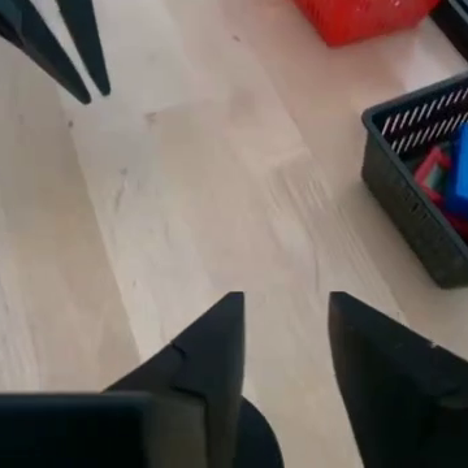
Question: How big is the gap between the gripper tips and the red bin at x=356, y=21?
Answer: 26.8 cm.

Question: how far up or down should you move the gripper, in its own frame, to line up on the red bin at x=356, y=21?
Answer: Up 9.5 cm.

